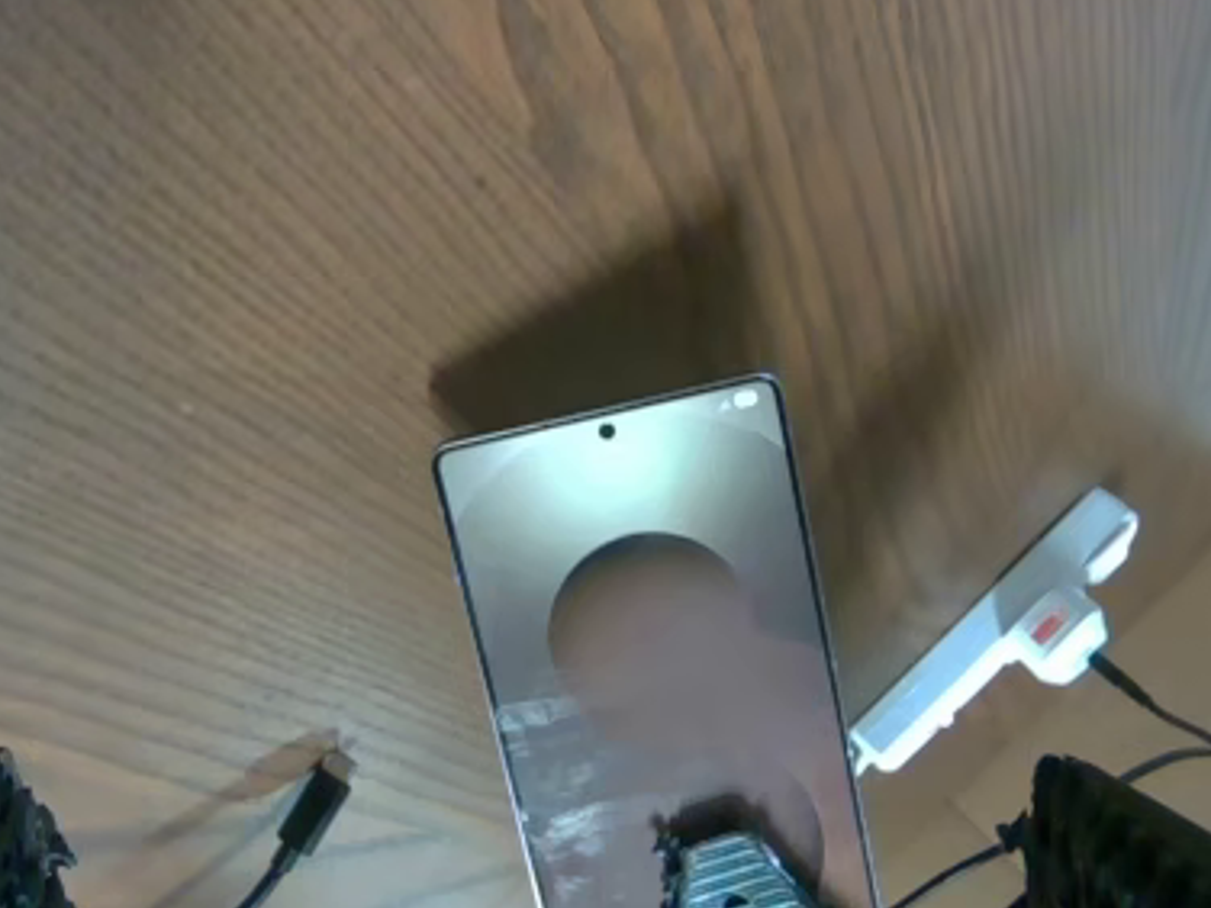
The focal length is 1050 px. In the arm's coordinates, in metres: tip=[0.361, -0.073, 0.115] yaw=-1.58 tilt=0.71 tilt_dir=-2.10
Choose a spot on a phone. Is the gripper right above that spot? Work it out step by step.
Phone: pixel (636, 568)
Where the gripper would land: (90, 206)
Offset right in the image ≈ 0.071 m
Offset up in the image ≈ -0.084 m
Image right, in the arm's axes = (cos(yaw), sin(yaw)) = (cos(-1.58), sin(-1.58)) = (-0.009, -1.000)
Image up, in the arm's axes = (-sin(yaw), cos(yaw)) = (1.000, -0.009)
Move = offset right × image right + offset up × image up = 0.071 × (-0.009, -1.000) + (-0.084) × (1.000, -0.009) = (-0.085, -0.070) m
Goal = tip + move = (0.361, -0.073) + (-0.085, -0.070) = (0.276, -0.143) m
Length of the move = √((-0.085)² + (-0.070)²) = 0.110 m
Lined up (within 0.02 m)? 0.110 ≥ 0.02, so no
